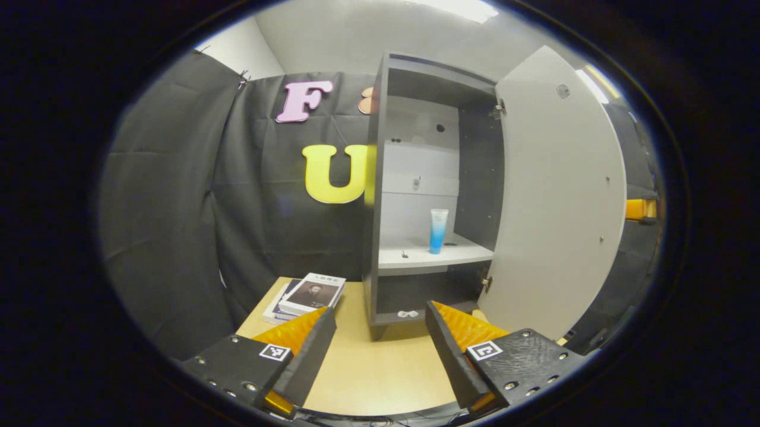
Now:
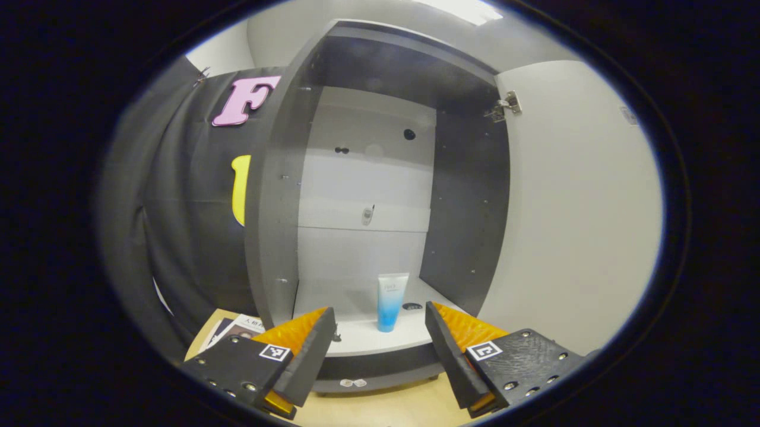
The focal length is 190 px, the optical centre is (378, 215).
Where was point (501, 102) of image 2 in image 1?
[497, 106]
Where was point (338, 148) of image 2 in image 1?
[393, 139]
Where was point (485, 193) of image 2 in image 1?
[492, 165]
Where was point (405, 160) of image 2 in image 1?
[439, 146]
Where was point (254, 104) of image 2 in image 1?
[312, 105]
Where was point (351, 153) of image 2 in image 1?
[402, 142]
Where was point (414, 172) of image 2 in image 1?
[446, 154]
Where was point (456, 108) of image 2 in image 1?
[472, 109]
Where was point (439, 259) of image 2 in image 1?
[467, 214]
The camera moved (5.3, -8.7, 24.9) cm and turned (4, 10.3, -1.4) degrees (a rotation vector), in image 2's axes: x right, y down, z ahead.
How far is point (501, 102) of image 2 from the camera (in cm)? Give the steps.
Match in image 1: (497, 106)
Lens distortion: too large to triangulate
Depth by eye ≈ 25.5 cm
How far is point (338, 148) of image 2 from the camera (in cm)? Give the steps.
Match in image 1: (393, 139)
Lens distortion: too large to triangulate
Depth by eye ≈ 49.9 cm
